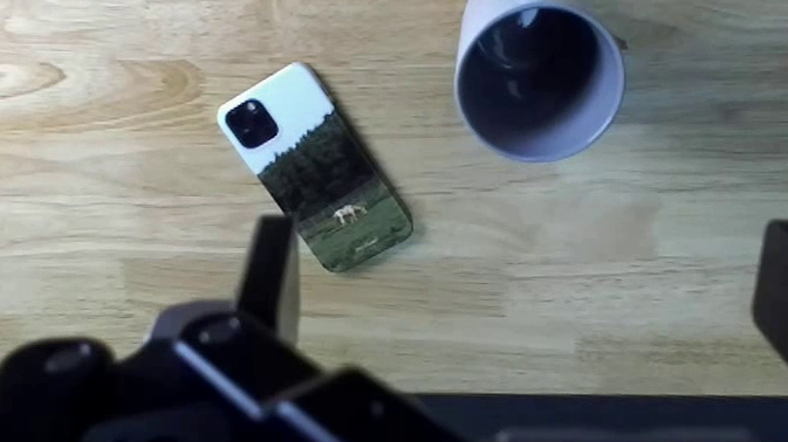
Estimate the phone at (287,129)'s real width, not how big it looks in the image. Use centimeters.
It measures about 7.2 centimeters.

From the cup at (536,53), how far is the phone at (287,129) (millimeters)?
They're about 171 millimeters apart.

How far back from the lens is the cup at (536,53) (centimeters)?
I'd say 54.2 centimeters.

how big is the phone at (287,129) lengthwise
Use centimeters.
I'd guess 14.7 centimeters.

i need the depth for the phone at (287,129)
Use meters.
0.576 meters from the camera.

